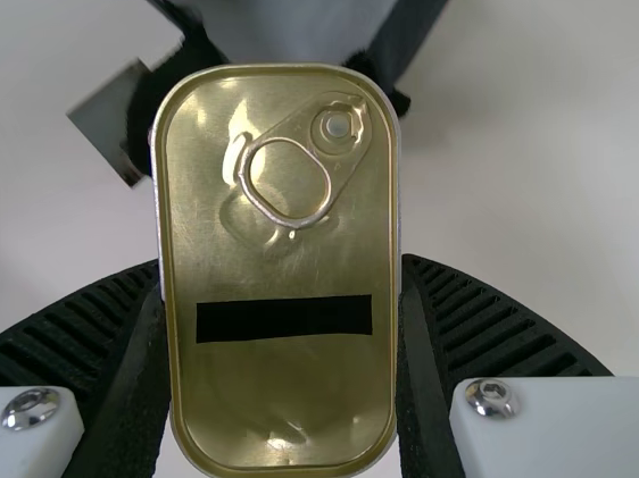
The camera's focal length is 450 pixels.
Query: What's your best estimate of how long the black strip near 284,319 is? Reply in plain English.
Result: 4 centimetres, roughly.
